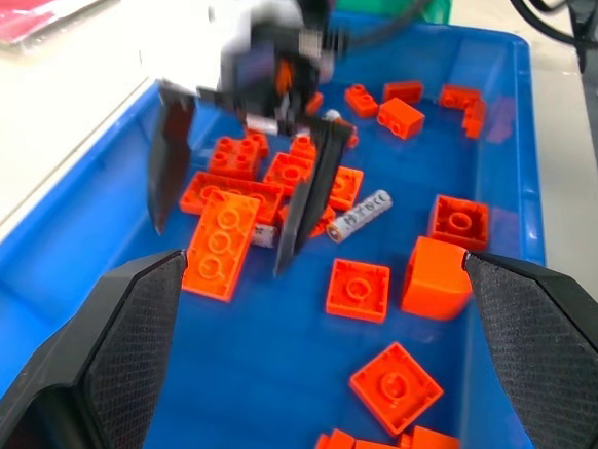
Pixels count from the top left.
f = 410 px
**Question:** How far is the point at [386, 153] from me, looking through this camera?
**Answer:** About 11.5 in

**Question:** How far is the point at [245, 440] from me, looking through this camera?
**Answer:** About 6.8 in

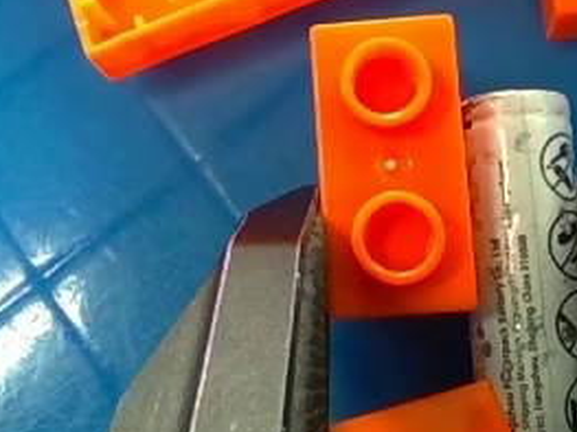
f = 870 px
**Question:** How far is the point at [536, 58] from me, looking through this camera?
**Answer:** About 4.6 in

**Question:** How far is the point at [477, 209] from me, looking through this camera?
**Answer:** About 4.1 in

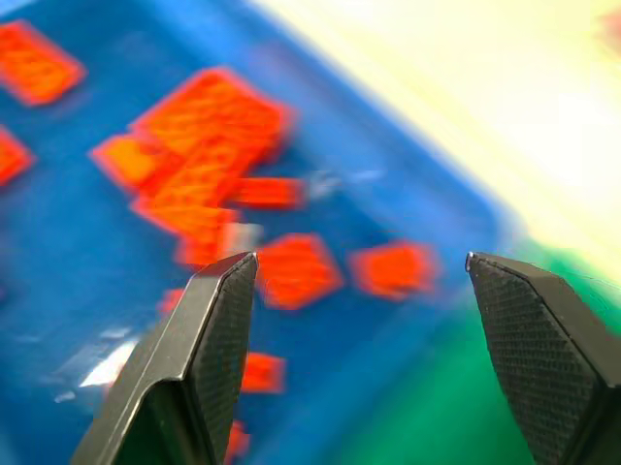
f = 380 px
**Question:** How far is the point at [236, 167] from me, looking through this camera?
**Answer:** About 8.2 in

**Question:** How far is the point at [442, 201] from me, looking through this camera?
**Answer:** About 7.9 in

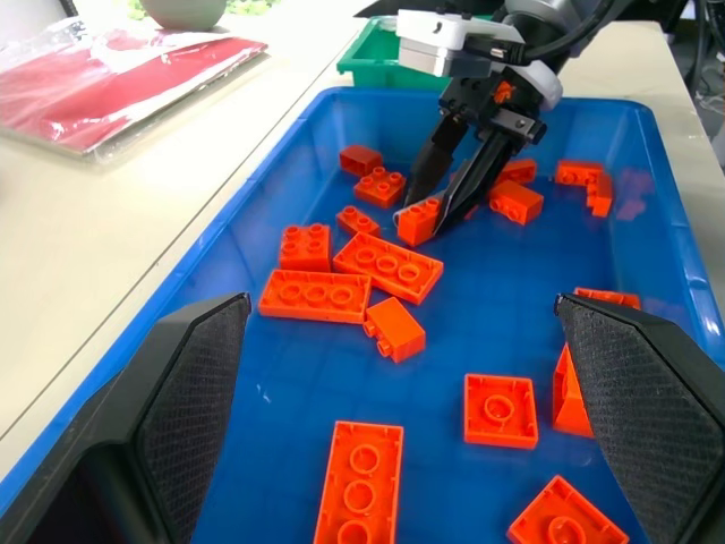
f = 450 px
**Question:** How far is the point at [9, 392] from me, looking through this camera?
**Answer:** About 9.5 in

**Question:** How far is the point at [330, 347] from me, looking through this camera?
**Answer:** About 9.3 in

